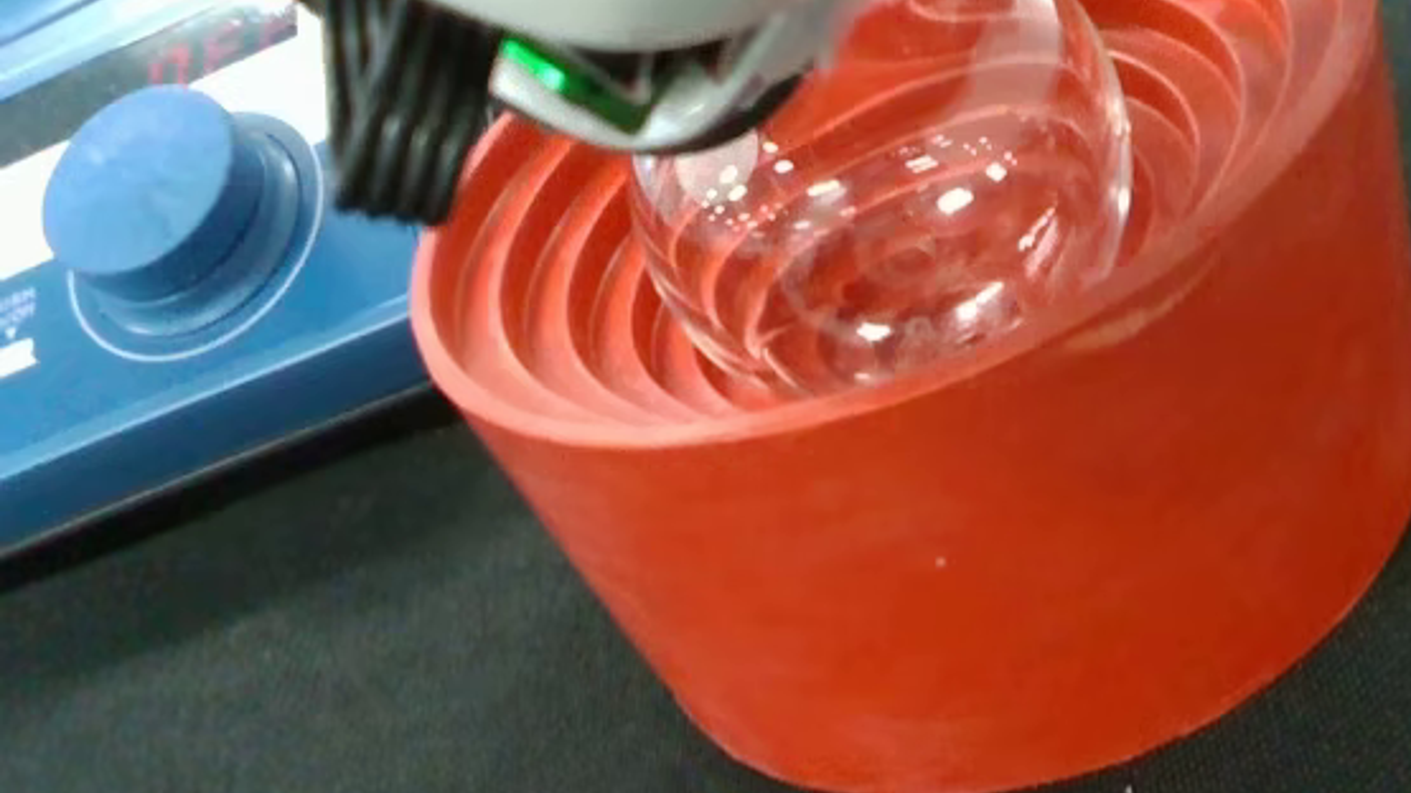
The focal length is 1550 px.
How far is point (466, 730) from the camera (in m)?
0.180
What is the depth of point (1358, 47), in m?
0.123
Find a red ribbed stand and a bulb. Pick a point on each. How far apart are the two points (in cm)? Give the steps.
Red ribbed stand: at (1002, 568), depth ≈ 12.6 cm
Bulb: at (929, 204), depth ≈ 14.6 cm
Difference in the image plane ≈ 3.4 cm
Depth difference = 14.6 - 12.6 = 2.0 cm
Straight-line distance = √(difference in the image plane² + depth difference²) = √(3.4² + 2.0²) = 3.9 cm
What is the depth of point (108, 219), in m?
0.211
